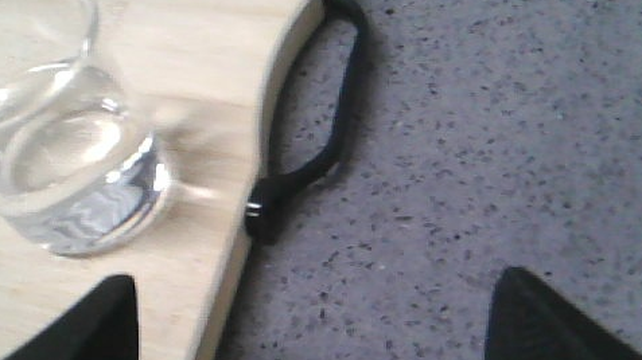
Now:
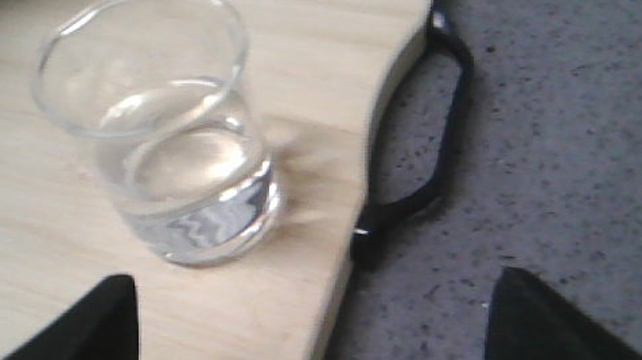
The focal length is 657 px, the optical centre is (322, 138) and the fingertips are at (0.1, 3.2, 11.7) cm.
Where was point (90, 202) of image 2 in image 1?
out of view
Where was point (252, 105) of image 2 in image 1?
[124, 83]
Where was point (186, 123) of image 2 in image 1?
[42, 105]
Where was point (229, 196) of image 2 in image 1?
[112, 180]
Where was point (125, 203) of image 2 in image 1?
[3, 197]
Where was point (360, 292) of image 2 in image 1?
[259, 266]
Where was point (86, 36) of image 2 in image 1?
out of view
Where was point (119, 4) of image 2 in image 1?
out of view
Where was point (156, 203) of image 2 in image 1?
[35, 193]
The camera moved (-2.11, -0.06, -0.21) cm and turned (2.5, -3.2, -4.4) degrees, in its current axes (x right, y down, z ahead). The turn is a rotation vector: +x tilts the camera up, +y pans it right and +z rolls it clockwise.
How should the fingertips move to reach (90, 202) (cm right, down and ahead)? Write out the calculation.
Match in image 1: out of view, so can't triangulate
Estimated depth ≈ 19.5 cm
Right of the camera = (x - centre x) * depth / focal length = (90 - 322) * 19.5 / 657 = -6.9 cm
Down from the camera = (y - centre y) * depth / focal length = (202 - 138) * 19.5 / 657 = 1.9 cm
From the fingertips = (right, down, depth) - fingertips = (-6.9, 1.9, 19.5) - (0.1, 3.2, 11.7) = (-7.0, -1.3, 7.8) cm
Between the fingers? no
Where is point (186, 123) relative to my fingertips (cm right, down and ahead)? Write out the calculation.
Match in image 1: (42, 105)
Lens distortion: small
Without the rotation = (42, 105) rotated by (-2.5, 3.2, 4.4) degrees = (87, 115)
Parallax in x = 87 - 186 = -99 px
Pixels from centre = 87 - 322 = -235 px
Depth = (focal length * move right - pixels from centre * move ahead) / parallax = (657 * (-2.11) - (-235) * (-0.21)) / (-99) = (-1386.27 - 49.35) / (-99) = -1435.62 / (-99) = 14.5 cm
Right of the camera = (x - centre x) * depth / focal length = (186 - 322) * 14.5 / 657 = -3.0 cm
Down from the camera = (y - centre y) * depth / focal length = (123 - 138) * 14.5 / 657 = -0.3 cm
From the fingertips = (right, down, depth) - fingertips = (-3.0, -0.3, 14.5) - (0.1, 3.2, 11.7) = (-3.1, -3.5, 2.8) cm
Between the fingers? no
